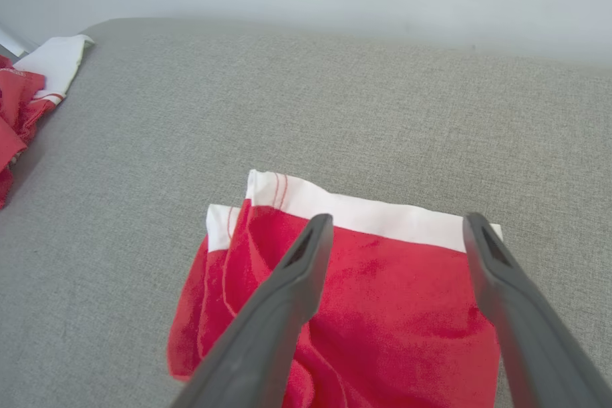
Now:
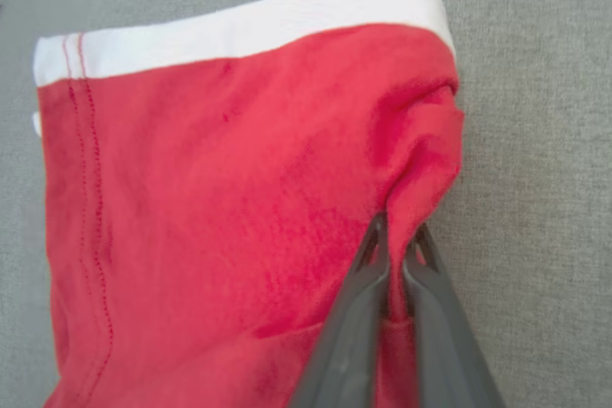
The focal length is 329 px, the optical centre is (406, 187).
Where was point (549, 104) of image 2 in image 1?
[553, 279]
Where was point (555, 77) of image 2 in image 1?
[559, 261]
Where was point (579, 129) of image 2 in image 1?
[570, 300]
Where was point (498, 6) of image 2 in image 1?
[528, 200]
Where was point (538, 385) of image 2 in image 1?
out of view
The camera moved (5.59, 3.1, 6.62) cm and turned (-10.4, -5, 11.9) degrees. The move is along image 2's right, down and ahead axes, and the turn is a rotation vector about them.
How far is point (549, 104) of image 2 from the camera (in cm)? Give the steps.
In image 1: (553, 279)
Lens distortion: small
With the camera's turn undone = (553, 279) rotated by (10.4, 5, -11.9) degrees = (595, 185)
Shift in y = 185 − 104 = 81 px
Pixels from centre = 185 − 187 = -2 px
Depth = (focal length × move down − pixels from centre × move ahead) ÷ shift = (329 × 3.1 − (-2) × 6.62) ÷ 81 = (1019.9 − (-13.24)) ÷ 81 = 1033.14 ÷ 81 = 12.8 cm
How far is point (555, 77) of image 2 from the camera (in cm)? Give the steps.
In image 1: (559, 261)
Lens distortion: small
With the camera's turn undone = (559, 261) rotated by (10.4, 5, -11.9) degrees = (599, 166)
Shift in y = 166 − 77 = 89 px
Pixels from centre = 166 − 187 = -21 px
Depth = (focal length × move down − pixels from centre × move ahead) ÷ shift = (329 × 3.1 − (-21) × 6.62) ÷ 89 = (1019.9 − (-139.02)) ÷ 89 = 1158.92 ÷ 89 = 13.0 cm
